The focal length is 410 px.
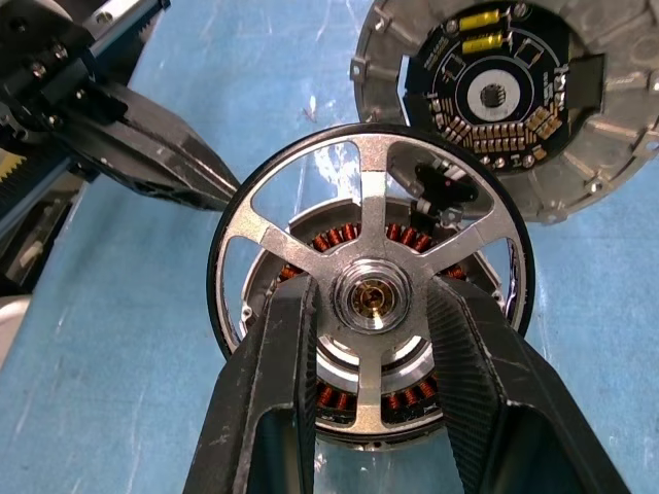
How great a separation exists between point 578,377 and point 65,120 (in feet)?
0.698

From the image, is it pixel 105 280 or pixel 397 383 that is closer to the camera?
pixel 397 383

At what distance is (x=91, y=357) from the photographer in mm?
175

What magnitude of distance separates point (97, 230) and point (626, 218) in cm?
25.7

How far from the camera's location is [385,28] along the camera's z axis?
12.0 cm

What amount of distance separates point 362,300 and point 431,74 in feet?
0.255

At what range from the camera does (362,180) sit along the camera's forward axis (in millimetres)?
94

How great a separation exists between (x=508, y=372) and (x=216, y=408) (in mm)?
46

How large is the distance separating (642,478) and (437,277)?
11.8cm

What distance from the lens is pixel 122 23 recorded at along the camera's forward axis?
0.151m

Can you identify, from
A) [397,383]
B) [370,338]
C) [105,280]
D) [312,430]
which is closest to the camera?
[312,430]

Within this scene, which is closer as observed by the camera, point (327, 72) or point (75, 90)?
point (75, 90)

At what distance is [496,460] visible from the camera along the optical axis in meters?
0.064

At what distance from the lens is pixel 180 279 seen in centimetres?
18.9

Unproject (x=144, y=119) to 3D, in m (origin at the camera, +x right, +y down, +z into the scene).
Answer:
(-0.063, -0.045, 0.141)

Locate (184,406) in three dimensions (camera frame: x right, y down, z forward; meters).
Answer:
(-0.056, 0.063, 0.161)

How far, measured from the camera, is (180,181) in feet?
0.451

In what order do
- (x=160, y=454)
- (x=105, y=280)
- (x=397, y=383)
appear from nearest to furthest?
(x=397, y=383), (x=160, y=454), (x=105, y=280)

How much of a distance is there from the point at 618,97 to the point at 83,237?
23.0cm

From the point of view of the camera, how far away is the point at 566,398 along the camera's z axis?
0.061 metres

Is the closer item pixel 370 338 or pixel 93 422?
pixel 370 338

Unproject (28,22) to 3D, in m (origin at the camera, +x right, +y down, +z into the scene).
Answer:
(-0.099, -0.075, 0.134)

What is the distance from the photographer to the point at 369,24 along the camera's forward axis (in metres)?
0.121
